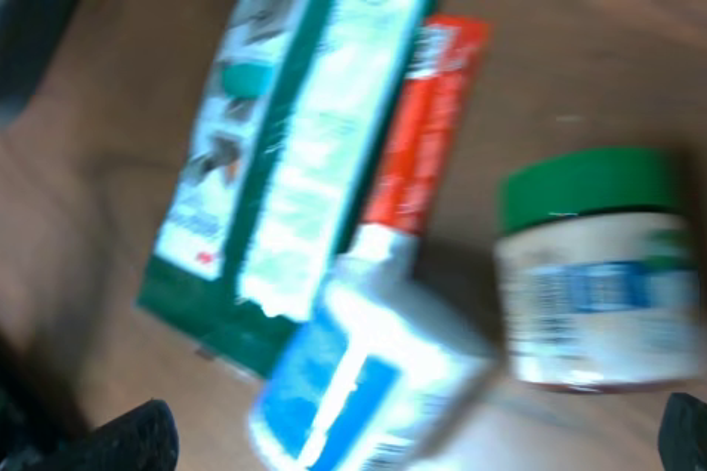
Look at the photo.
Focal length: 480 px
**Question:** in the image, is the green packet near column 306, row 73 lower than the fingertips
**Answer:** No.

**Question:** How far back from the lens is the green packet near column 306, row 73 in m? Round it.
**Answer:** The green packet sits about 0.28 m away.

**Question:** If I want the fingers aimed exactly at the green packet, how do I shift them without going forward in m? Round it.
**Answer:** The offset is 0.06 m to the left and 0.06 m up.

